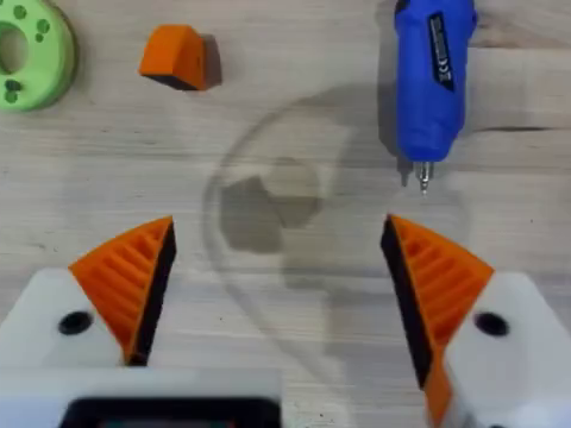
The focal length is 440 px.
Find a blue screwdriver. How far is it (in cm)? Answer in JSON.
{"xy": [435, 23], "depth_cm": 28.0}
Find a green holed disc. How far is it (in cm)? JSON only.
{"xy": [25, 89], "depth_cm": 32.2}
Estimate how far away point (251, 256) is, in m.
0.355
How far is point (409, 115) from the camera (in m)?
0.292
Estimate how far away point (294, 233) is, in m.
0.351
